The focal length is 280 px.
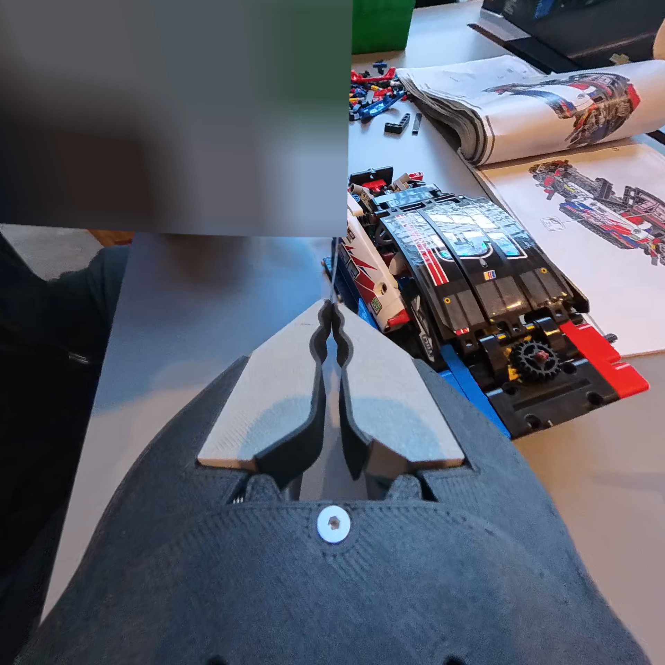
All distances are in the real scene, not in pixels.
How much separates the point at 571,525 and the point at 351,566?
165 mm

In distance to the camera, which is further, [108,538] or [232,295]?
[232,295]

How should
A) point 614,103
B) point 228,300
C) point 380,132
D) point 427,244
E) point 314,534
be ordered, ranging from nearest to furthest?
point 314,534 < point 427,244 < point 228,300 < point 614,103 < point 380,132

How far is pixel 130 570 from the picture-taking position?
44 mm

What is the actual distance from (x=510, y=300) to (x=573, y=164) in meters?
0.27

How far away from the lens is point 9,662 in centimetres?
18.6

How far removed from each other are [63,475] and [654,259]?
0.52 metres

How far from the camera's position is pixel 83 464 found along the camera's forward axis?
0.561 ft

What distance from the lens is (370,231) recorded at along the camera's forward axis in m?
0.20

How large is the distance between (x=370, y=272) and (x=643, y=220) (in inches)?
10.50

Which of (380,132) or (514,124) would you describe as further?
(380,132)

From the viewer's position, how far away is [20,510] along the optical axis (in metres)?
0.22

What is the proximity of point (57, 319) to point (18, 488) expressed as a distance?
15.8 centimetres

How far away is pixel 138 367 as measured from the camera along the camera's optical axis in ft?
0.67

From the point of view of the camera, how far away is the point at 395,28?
47.9cm

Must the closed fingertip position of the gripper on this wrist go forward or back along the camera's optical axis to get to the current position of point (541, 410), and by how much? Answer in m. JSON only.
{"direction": "back", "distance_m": 0.026}

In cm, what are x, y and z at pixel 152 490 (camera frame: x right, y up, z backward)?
(-3.8, -3.3, -5.8)

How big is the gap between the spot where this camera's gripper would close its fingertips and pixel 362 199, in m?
0.13

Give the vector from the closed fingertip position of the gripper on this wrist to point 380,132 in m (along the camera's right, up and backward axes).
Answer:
(0.062, 0.244, -0.208)

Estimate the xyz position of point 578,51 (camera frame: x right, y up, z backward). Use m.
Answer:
(0.375, 0.429, -0.425)

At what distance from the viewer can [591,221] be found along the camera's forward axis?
250 mm

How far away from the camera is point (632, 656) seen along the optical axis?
40 mm

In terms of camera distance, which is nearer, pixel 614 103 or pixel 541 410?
pixel 541 410

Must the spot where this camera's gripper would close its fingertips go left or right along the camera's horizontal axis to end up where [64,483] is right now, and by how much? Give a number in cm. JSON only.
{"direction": "left", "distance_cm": 23.0}

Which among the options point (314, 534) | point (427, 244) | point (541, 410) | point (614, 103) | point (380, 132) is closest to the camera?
point (314, 534)

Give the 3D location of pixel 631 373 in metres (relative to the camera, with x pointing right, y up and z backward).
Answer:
(0.143, -0.020, -0.133)
